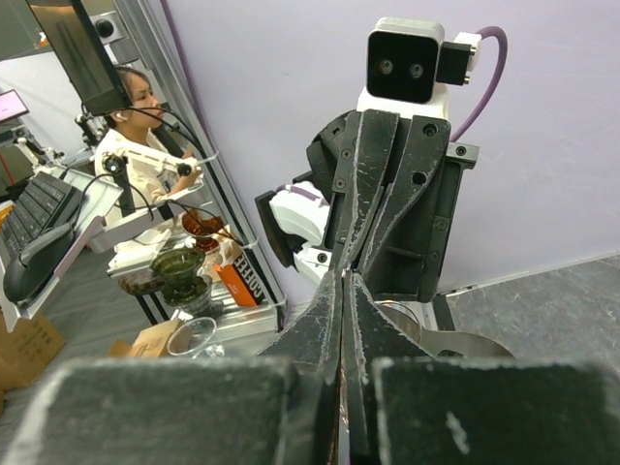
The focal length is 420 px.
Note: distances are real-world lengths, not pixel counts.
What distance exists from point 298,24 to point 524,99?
1.204 feet

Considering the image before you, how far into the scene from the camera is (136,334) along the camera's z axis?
2588 millimetres

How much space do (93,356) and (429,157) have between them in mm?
2783

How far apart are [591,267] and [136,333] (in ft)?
8.214

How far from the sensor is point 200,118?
694mm

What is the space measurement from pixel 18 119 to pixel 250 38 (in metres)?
4.120

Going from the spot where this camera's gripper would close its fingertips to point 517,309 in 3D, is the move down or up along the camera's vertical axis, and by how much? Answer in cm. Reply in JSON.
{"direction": "down", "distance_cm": 10.8}

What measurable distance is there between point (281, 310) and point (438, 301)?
313 millimetres

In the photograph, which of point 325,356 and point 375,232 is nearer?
point 325,356

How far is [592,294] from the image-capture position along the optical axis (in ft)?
2.035

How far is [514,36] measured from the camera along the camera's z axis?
1.929ft

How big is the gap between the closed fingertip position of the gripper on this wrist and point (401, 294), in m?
0.078

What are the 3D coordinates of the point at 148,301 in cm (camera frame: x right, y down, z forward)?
(-61.2, 26.6, 165.7)

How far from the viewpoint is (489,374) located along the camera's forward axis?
32 millimetres

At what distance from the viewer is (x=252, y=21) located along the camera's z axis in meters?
0.617

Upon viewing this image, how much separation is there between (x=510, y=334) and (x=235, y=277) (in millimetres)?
536

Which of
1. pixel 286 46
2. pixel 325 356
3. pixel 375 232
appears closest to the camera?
pixel 325 356

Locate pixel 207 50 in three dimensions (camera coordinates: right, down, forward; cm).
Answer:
(-15.3, -27.4, 64.5)

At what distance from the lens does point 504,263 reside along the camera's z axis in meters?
0.779

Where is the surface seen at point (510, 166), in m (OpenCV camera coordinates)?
(0.343, -0.114, 0.685)

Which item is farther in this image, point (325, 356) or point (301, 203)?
point (301, 203)

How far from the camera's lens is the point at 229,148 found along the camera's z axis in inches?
28.37

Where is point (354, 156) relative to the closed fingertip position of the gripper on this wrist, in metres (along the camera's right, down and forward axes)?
(0.014, -0.062, 0.091)

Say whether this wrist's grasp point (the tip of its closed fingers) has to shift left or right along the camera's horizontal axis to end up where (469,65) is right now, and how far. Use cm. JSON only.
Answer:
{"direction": "right", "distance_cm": 7.9}

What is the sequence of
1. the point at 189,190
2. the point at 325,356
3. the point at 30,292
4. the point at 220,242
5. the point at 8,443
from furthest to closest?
the point at 8,443 → the point at 220,242 → the point at 189,190 → the point at 30,292 → the point at 325,356

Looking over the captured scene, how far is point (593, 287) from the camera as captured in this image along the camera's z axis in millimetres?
632

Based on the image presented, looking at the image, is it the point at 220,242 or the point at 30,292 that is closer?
the point at 30,292
